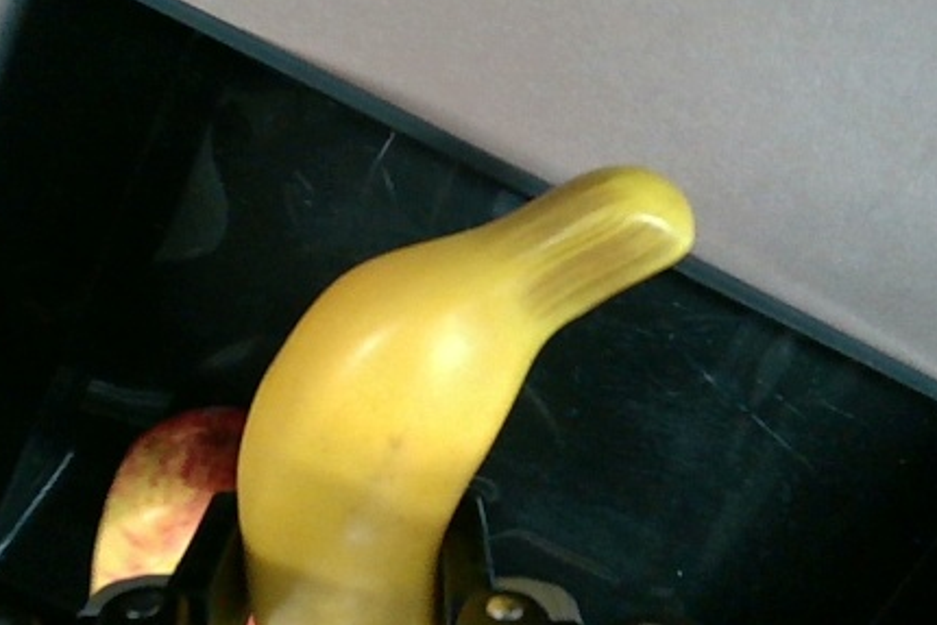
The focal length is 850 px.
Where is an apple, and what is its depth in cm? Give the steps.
Pixel: (179, 462)
Edge pixels: (91, 592), (226, 407)
Apparent size = √((226 − 91)² + (592 − 407)²) = 229 px
True size ≈ 6.5 cm
Depth = focal length × true size ÷ apparent size = 850 × 6.5 ÷ 229 = 24.1 cm
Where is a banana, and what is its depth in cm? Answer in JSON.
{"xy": [382, 401], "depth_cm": 12.8}
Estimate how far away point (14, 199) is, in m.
0.199
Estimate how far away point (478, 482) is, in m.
0.293
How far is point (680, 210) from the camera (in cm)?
12.4
